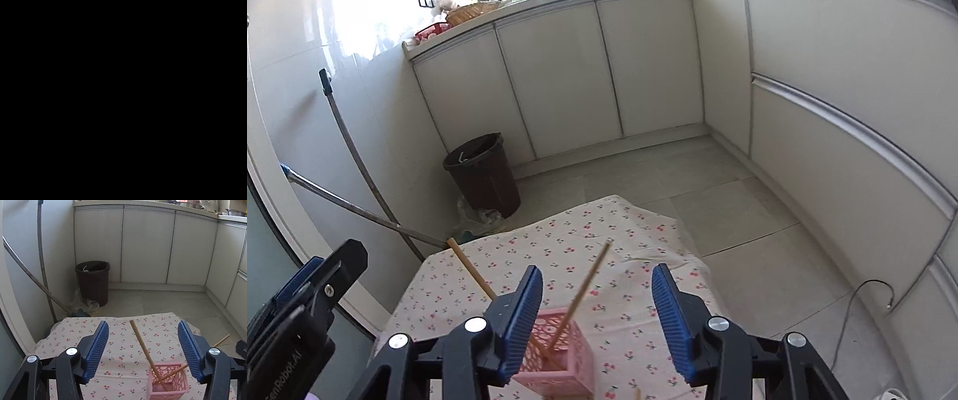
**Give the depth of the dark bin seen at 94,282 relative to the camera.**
Looks like 0.951m.

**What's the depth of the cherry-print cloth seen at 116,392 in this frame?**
Its depth is about 0.313m.

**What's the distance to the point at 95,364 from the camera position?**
Around 0.092m.

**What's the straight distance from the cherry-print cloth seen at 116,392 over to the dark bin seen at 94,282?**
Around 0.749m, point to point.

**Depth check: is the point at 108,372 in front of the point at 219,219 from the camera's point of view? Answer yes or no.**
Yes

